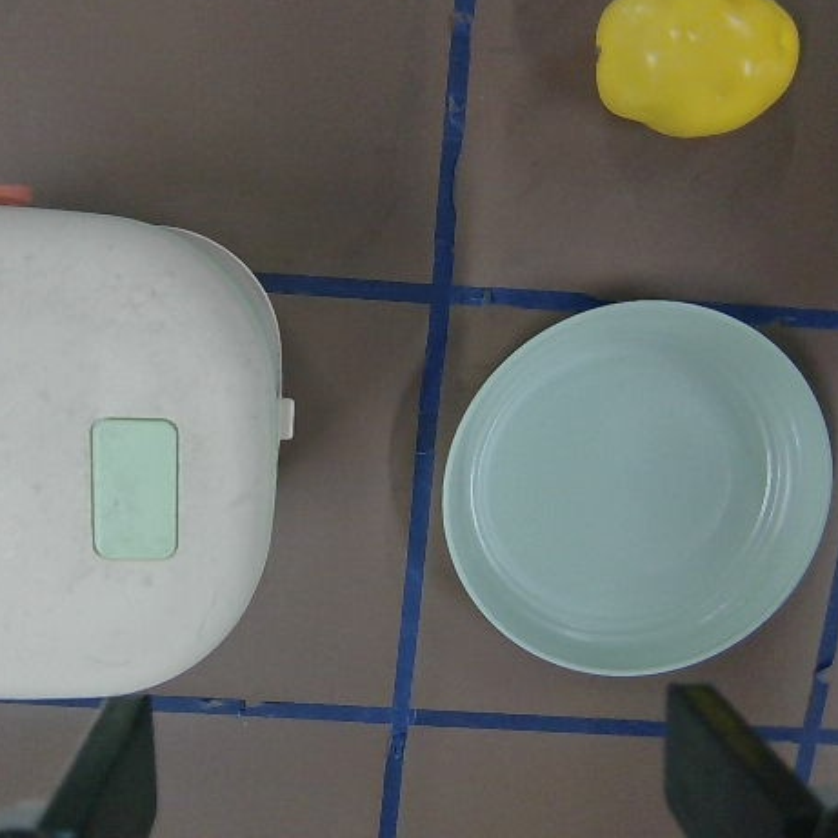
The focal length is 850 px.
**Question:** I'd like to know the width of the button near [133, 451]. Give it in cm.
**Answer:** approximately 2.5cm

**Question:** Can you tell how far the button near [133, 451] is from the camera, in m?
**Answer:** approximately 0.256m

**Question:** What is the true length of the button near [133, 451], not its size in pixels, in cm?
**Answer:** approximately 4.4cm

